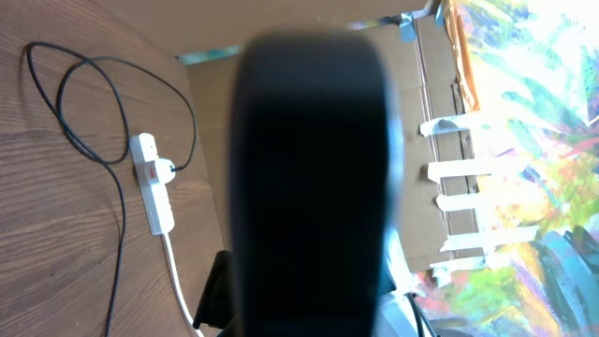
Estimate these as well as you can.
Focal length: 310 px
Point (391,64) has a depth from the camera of 96.0 cm.
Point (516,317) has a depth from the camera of 101.2 cm.
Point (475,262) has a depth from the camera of 100.4 cm.
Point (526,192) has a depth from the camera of 97.8 cm.
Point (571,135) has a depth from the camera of 95.8 cm.
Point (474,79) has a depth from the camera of 95.3 cm.
